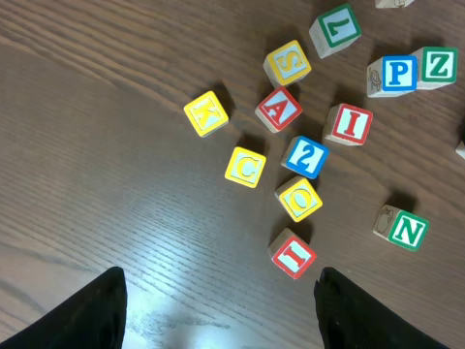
Measured from the fingertips, the yellow block at (206,114) is 20 centimetres away.
The gap from the gripper tips to the blue-lettered cube at (305,156) is around 20 centimetres.
